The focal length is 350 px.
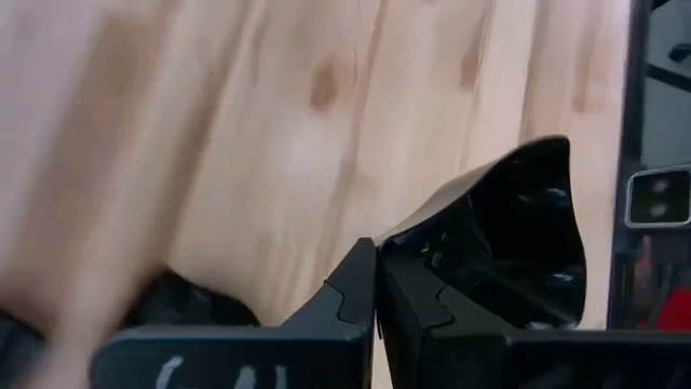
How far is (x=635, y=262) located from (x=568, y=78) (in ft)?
0.520

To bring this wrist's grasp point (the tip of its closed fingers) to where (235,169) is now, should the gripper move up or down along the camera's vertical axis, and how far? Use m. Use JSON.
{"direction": "up", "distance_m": 0.038}

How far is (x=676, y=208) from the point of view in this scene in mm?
248

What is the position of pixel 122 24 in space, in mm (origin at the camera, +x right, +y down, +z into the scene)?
(-148, -114, 227)

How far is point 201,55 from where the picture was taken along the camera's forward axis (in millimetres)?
234

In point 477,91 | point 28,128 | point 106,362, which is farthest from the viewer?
point 477,91

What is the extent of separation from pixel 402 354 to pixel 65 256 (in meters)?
0.215

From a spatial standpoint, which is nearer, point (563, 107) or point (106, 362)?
point (106, 362)

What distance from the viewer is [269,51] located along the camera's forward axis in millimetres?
245

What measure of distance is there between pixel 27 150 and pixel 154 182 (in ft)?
0.238

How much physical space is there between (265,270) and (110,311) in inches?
3.53

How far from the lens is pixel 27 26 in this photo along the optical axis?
0.215 meters

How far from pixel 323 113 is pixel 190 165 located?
0.094 m

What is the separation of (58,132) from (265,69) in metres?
0.131

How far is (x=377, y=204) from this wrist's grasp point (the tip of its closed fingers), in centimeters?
13.5

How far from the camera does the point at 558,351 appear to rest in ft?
0.116

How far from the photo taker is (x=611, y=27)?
0.315 meters

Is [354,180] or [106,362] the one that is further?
[354,180]

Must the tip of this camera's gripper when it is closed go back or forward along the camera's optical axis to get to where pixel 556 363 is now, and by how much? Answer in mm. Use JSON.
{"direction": "back", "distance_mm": 74}

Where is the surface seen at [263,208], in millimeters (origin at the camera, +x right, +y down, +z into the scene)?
(-55, 7, 227)

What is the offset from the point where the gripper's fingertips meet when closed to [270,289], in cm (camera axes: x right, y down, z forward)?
(-5.9, 3.9, 11.1)

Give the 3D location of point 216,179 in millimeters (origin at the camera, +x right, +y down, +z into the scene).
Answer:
(-84, -11, 224)

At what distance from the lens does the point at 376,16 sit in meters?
0.266

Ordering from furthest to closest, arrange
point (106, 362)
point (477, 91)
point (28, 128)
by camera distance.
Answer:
point (477, 91)
point (28, 128)
point (106, 362)

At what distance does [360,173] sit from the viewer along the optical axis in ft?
0.802

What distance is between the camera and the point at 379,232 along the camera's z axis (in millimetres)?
241

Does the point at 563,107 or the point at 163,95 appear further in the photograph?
the point at 563,107
